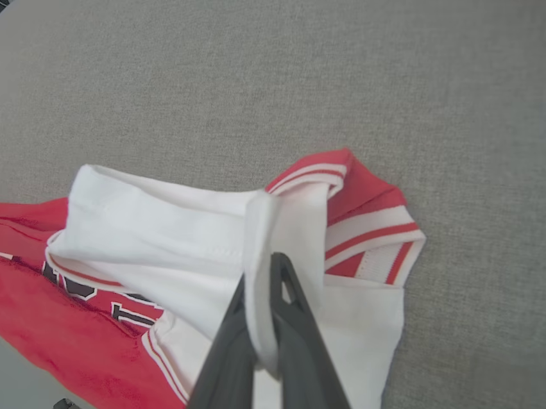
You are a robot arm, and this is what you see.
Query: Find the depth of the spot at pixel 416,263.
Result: Depth: 14.5 cm.
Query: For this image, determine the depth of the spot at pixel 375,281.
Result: It's about 14.8 cm away.
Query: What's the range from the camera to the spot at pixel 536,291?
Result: The camera is 12.0 cm from the spot at pixel 536,291.
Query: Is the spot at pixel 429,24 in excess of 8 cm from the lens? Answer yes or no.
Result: yes
